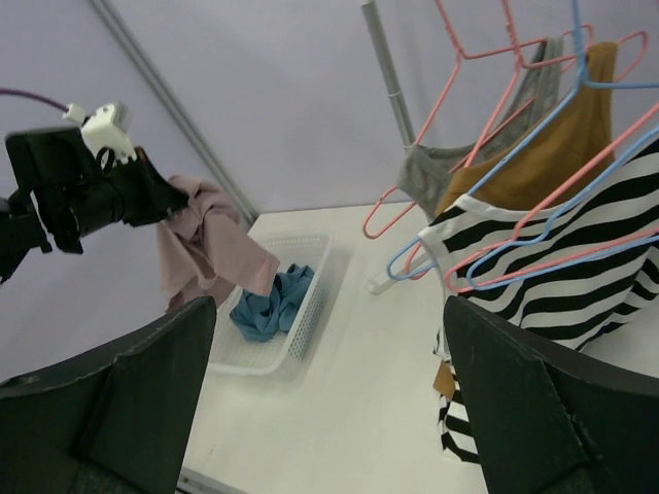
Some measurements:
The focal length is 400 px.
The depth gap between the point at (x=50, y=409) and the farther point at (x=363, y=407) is 0.611 metres.
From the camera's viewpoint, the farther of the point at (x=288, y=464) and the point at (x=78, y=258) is the point at (x=78, y=258).
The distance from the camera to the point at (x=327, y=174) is 1.040 metres.
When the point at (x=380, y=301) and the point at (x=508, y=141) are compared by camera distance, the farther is the point at (x=380, y=301).
